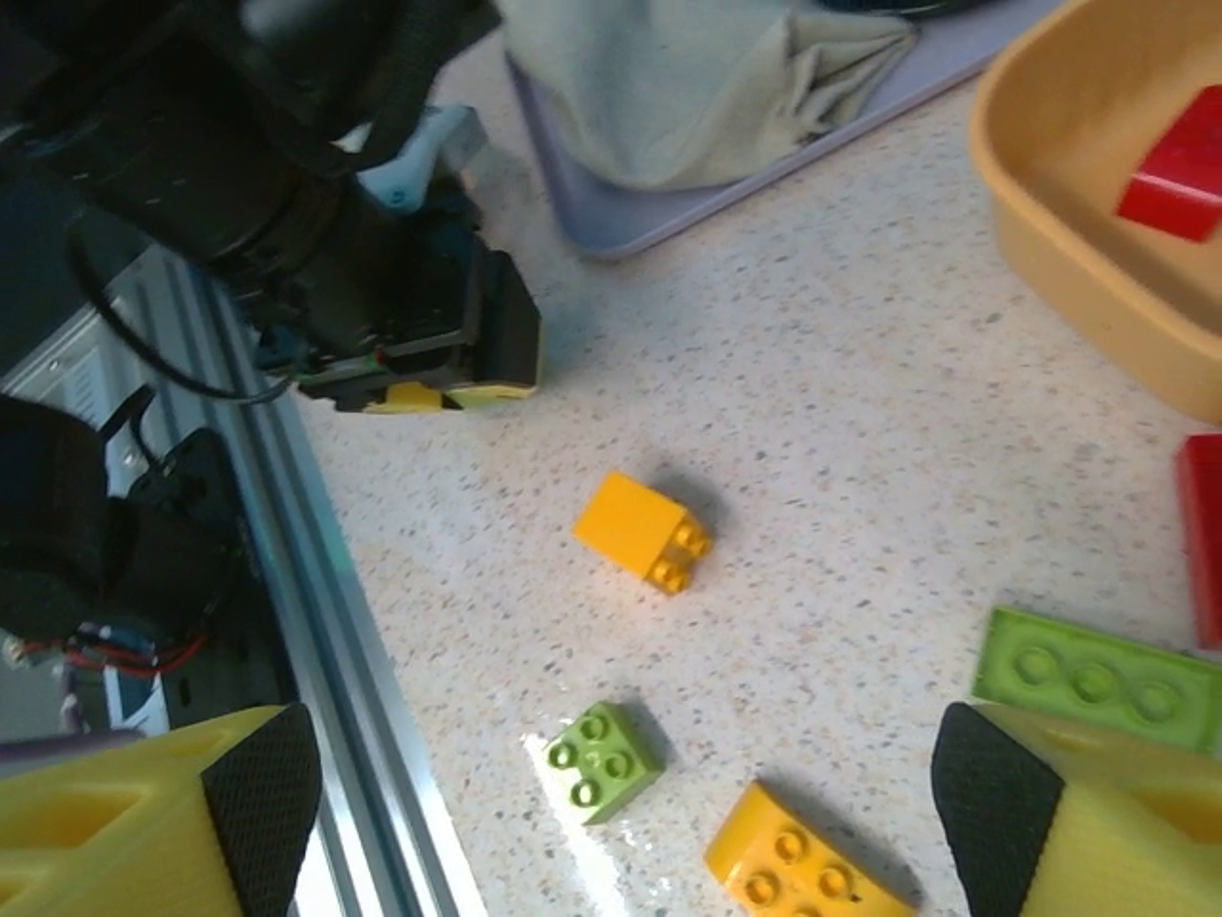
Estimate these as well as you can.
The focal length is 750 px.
I'd like to know the width of the yellow brick at 644,530. [m] No need to be exact.
approx. 0.03 m
Along the viewing direction, how far away is the small green brick at 598,751? [m] No need to be exact.
approx. 0.27 m
Estimate the physical length of the yellow brick at 644,530 from the picture. [m] No need to be exact.
approx. 0.05 m
